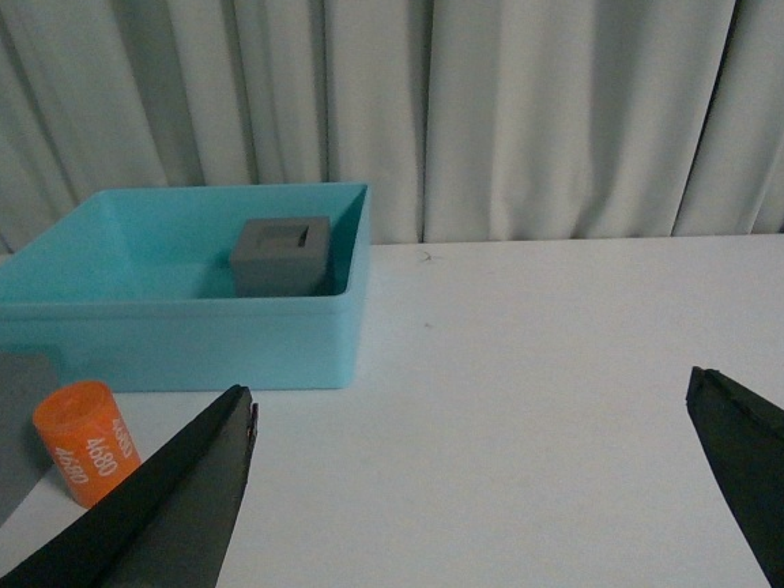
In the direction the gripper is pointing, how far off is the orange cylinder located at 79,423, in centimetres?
around 16.9 cm
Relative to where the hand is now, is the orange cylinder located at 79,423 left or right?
left
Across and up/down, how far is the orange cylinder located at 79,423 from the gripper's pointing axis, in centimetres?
left: 21.5 cm, then down: 18.7 cm
